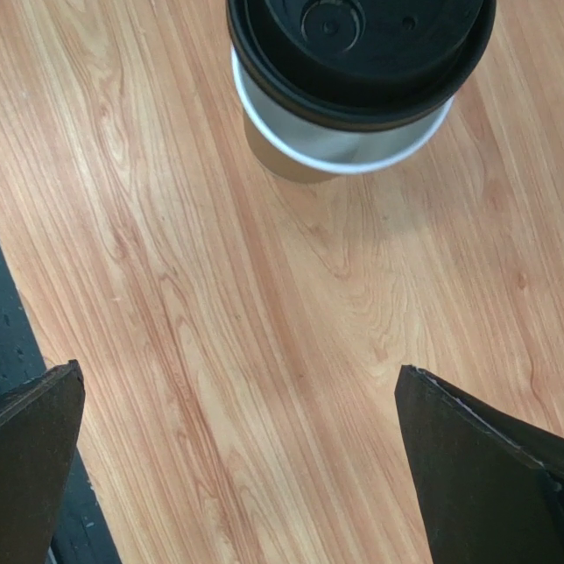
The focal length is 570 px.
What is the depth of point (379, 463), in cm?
31.3
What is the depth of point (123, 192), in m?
0.299
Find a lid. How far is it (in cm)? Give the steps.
Pixel: (358, 62)
Edge pixels: (243, 65), (475, 65)
Size in the image = 475 - 243 = 232 px
Physical size: about 7.2 cm
Depth = focal length * physical size / size in the image = 570 * 7.2 / 232 = 17.7 cm
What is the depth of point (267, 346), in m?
0.307
